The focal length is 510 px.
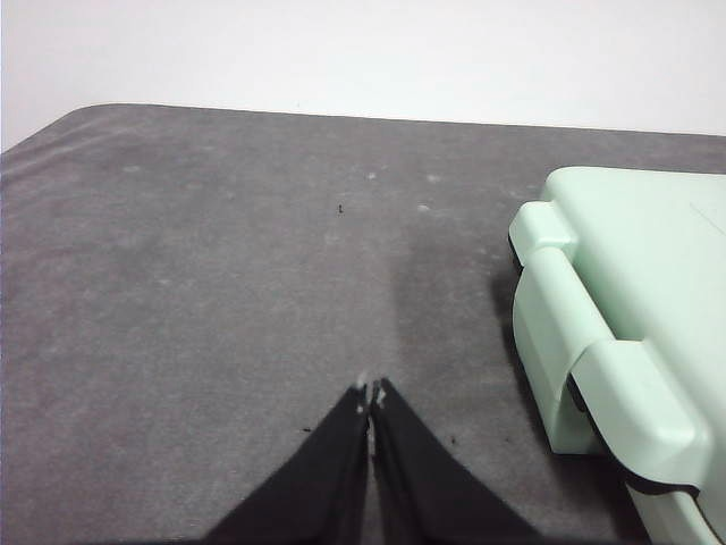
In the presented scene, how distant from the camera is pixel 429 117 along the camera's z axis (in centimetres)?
69.4

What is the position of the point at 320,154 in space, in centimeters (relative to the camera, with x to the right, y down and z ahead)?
(-5.6, -12.9, 56.4)

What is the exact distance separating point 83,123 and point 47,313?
372mm

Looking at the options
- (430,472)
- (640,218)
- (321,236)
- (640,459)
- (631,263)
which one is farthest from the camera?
(321,236)

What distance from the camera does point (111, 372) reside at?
28.1 cm

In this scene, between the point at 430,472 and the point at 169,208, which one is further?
the point at 169,208

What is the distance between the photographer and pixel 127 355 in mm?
293

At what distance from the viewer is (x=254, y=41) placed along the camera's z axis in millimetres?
637

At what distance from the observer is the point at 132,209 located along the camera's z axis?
0.433 m

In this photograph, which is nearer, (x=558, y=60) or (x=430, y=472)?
(x=430, y=472)

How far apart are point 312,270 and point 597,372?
22.2 centimetres

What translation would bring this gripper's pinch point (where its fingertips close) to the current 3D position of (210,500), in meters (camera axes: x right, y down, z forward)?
(-0.071, 0.069, 0.101)

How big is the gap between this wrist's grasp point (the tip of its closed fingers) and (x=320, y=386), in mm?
164

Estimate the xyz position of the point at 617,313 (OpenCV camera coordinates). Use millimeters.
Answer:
(107, 18, 226)

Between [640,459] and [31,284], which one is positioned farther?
[31,284]

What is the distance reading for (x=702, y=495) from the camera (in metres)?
0.168

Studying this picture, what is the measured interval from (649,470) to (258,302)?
0.241m

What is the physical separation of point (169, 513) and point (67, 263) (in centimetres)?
22.1

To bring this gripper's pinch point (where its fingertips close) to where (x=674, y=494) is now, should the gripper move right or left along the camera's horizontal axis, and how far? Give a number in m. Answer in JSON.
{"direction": "right", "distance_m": 0.101}

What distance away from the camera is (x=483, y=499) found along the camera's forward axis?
7.3cm

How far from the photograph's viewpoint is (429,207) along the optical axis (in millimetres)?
471

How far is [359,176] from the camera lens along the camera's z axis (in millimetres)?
522

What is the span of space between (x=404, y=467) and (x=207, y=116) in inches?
25.60

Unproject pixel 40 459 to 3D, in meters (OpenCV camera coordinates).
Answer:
(-0.151, 0.085, 0.235)

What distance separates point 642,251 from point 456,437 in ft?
0.417

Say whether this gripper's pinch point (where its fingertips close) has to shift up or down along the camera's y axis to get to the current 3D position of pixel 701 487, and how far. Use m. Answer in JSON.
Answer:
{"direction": "down", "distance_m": 0.040}

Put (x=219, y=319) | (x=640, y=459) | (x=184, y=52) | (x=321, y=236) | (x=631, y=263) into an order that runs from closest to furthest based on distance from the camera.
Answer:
(x=640, y=459) → (x=631, y=263) → (x=219, y=319) → (x=321, y=236) → (x=184, y=52)
